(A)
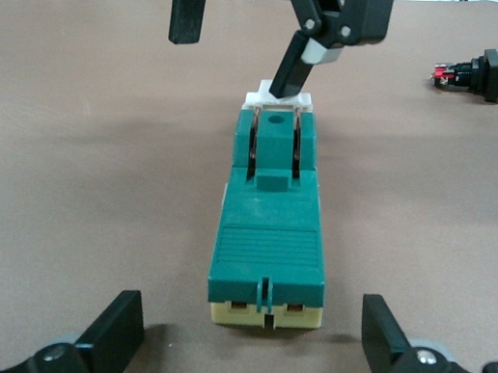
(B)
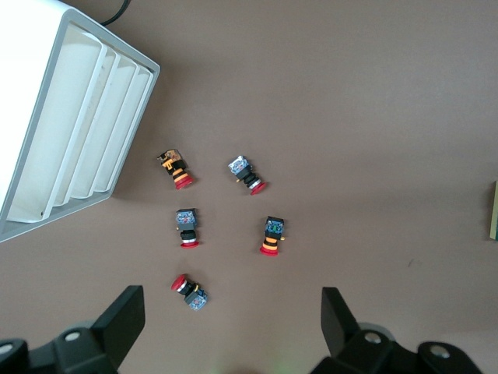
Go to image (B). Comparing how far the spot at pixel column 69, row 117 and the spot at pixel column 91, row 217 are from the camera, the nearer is the spot at pixel column 69, row 117.
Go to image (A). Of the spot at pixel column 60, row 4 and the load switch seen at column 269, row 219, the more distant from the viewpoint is the spot at pixel column 60, row 4.
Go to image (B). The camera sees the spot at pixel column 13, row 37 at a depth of 308 mm.
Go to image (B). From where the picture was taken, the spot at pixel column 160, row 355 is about 695 mm away.
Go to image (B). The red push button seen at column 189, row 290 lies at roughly 644 mm from the camera.
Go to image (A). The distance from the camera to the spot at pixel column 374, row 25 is 184 mm.
